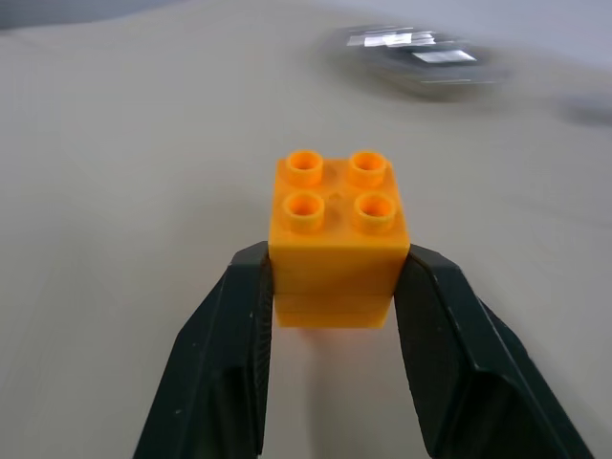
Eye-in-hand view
Q1. Where along the depth axis is the studded orange-yellow plastic brick, counting from the camera?
A1. Approx. 8.6 cm

Q2. What's the end-to-end length of the studded orange-yellow plastic brick?
A2. Approx. 4.8 cm

Q3. How wide should I open the fingers to get around the studded orange-yellow plastic brick?
A3. Approx. 3.1 cm

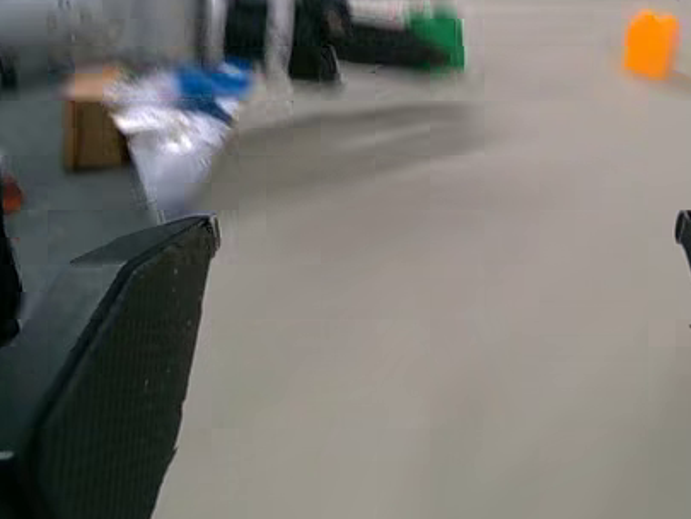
Q4. Where along the depth axis is the orange-yellow cube at column 649, row 43, counting from the camera?
A4. Approx. 52.7 cm

Q5. How wide should I open the fingers to get around the orange-yellow cube at column 649, row 43?
A5. Approx. 4.2 cm

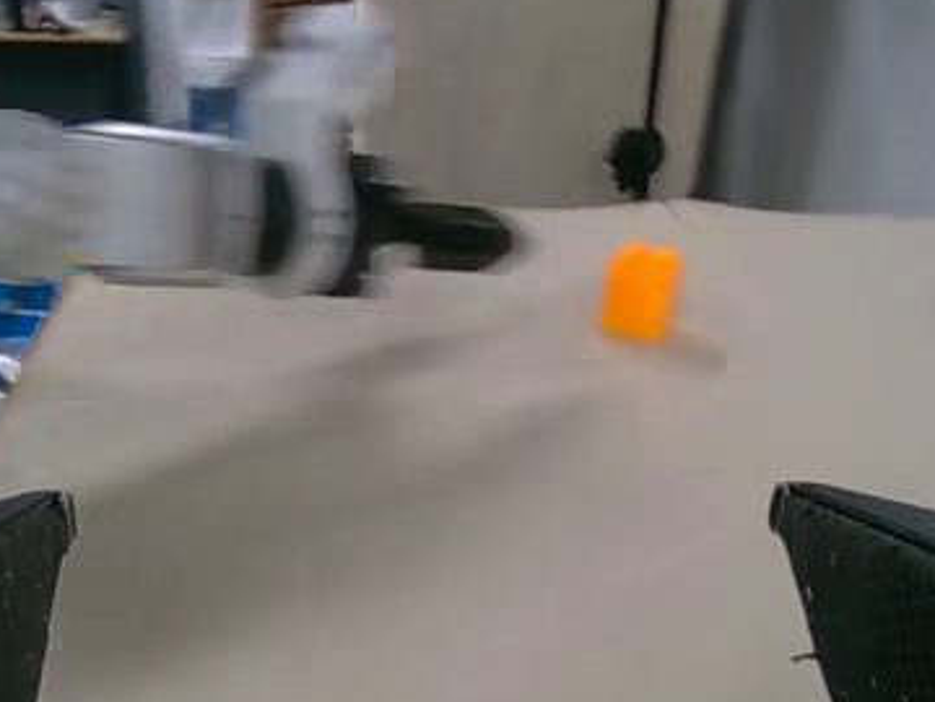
Q6. Where along the depth axis is the orange cube, counting from the camera?
A6. Approx. 52.6 cm

Q7. How wide should I open the fingers to get around the orange cube?
A7. Approx. 3.8 cm

